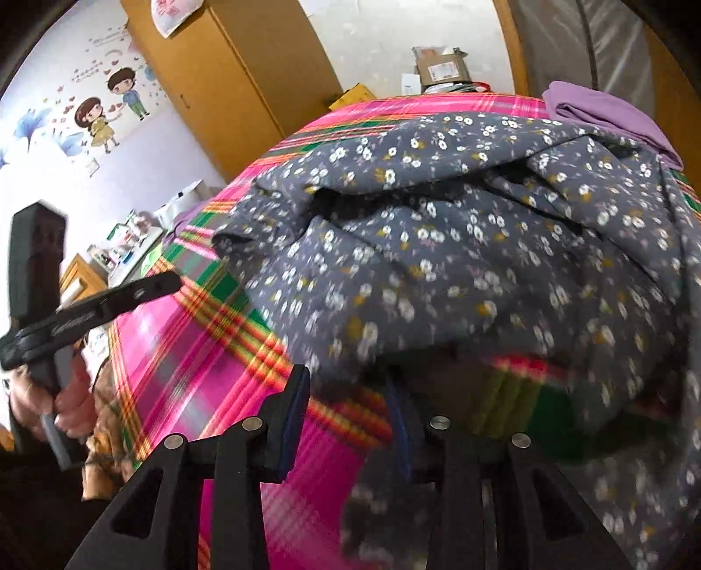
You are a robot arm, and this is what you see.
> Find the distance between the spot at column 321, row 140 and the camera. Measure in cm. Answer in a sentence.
I'd estimate 42.2 cm.
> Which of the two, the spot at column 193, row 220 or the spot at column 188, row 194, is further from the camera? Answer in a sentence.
The farther one is the spot at column 188, row 194.
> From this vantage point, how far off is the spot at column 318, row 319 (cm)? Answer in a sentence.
The depth is 13.9 cm.
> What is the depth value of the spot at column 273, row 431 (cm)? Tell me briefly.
Maybe 7.4 cm.
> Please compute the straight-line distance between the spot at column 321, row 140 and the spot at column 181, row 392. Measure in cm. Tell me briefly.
~44.4 cm
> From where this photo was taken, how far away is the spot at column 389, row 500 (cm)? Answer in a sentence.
Its depth is about 9.3 cm.
